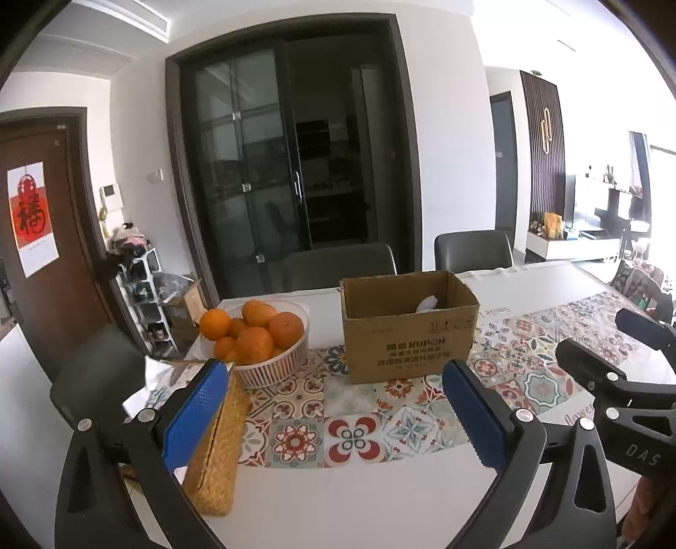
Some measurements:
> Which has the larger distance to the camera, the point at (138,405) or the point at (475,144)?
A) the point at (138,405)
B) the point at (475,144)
B
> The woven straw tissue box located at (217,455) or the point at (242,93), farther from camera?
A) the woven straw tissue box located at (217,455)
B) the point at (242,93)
B
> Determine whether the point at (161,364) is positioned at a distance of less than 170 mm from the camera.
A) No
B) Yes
A
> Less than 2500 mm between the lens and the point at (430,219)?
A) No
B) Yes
B
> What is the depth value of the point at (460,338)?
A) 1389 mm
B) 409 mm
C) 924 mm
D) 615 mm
B
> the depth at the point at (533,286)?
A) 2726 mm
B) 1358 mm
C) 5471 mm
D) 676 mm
D
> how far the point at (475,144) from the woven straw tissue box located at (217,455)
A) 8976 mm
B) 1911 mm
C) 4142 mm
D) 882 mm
B
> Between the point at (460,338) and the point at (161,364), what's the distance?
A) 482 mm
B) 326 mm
A
